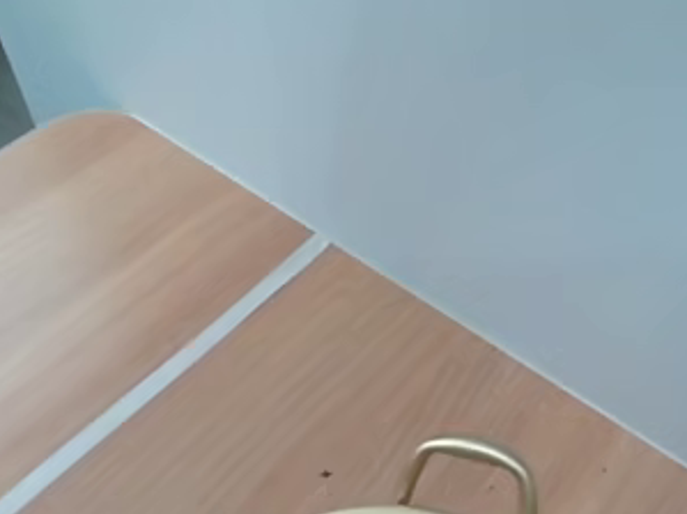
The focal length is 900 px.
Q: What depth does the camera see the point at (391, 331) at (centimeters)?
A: around 50.9 cm
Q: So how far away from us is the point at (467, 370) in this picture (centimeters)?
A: around 48.7 cm
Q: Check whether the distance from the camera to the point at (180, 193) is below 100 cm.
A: yes
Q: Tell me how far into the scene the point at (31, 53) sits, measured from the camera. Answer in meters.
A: around 0.708 m
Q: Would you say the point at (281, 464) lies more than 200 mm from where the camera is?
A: yes
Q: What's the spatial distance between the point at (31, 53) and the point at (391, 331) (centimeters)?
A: around 39.2 cm
